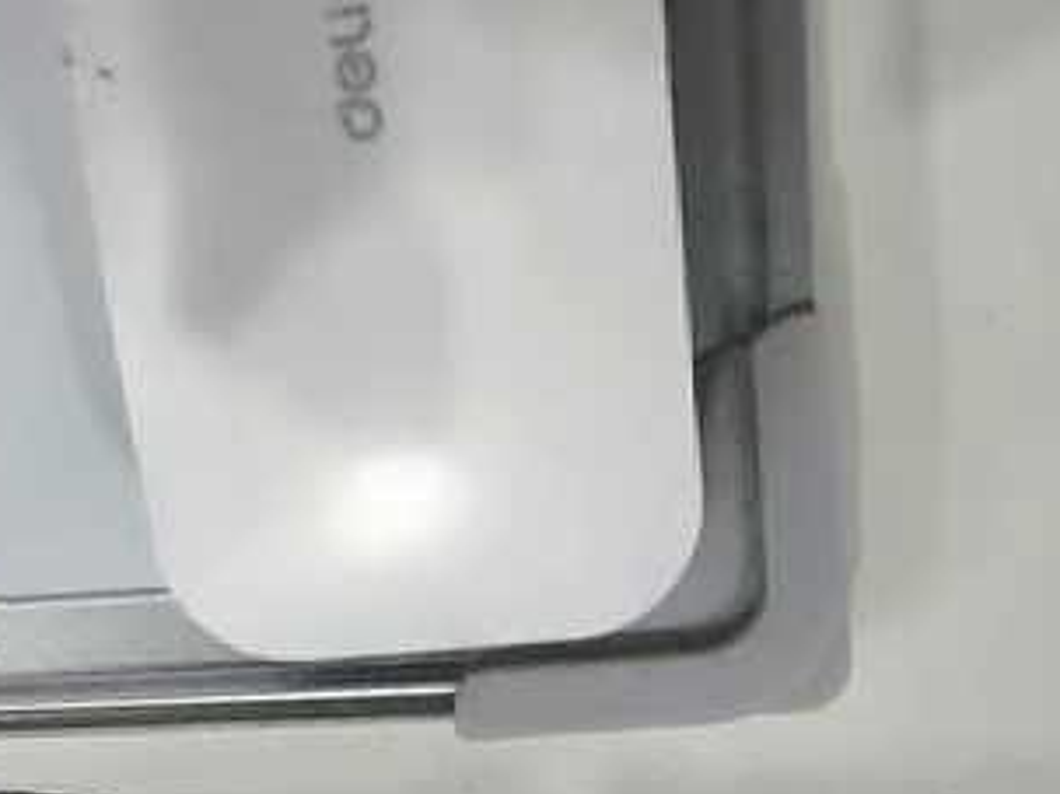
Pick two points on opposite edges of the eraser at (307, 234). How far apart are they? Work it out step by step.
Physical span ~ 6.2 cm
Edges: (99, 252), (681, 203)
Span in the image = sqrt((681 - 99)**2 + (252 - 203)**2) = 584 px
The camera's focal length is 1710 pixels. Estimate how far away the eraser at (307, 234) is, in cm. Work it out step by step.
Distance = focal length * physical span / span in the image = 1710 * 6.2 / 584 = 18.2 cm
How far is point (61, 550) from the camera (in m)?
0.227
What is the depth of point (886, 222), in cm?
21.4
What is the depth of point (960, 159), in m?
0.211
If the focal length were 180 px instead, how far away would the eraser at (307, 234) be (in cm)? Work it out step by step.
Distance = focal length * physical span / span in the image = 180 * 6.2 / 584 = 1.9 cm
